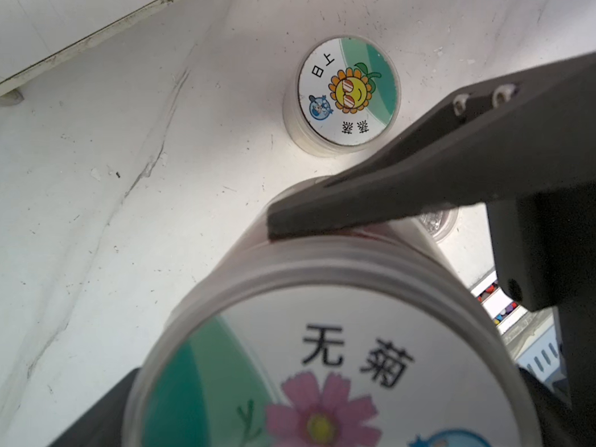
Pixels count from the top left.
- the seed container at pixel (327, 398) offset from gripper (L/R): Left 0.1 centimeters.
